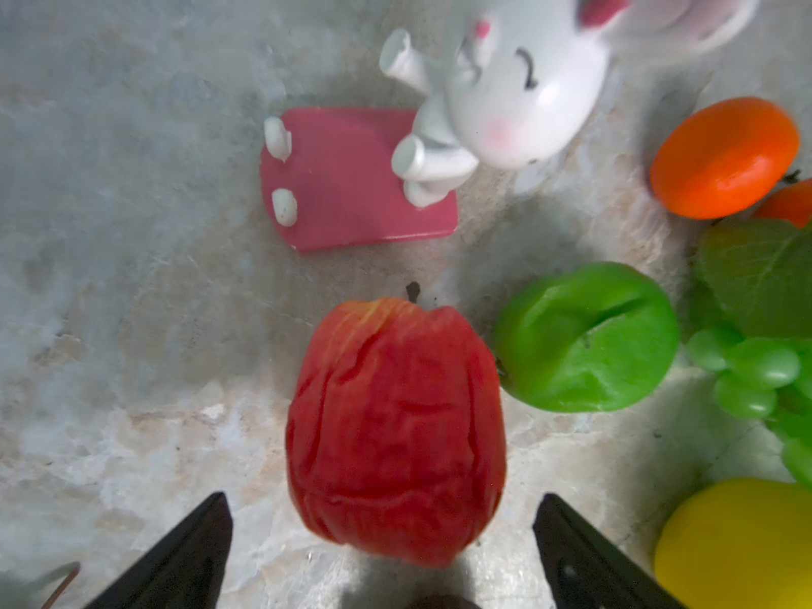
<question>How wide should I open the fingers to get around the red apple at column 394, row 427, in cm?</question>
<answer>6.2 centimeters</answer>
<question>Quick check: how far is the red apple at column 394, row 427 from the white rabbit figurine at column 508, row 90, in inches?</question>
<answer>3.0 inches</answer>
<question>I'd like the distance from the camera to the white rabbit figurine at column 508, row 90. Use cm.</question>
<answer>7.2 centimeters</answer>
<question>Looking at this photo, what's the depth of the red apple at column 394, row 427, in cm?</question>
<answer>8.6 centimeters</answer>
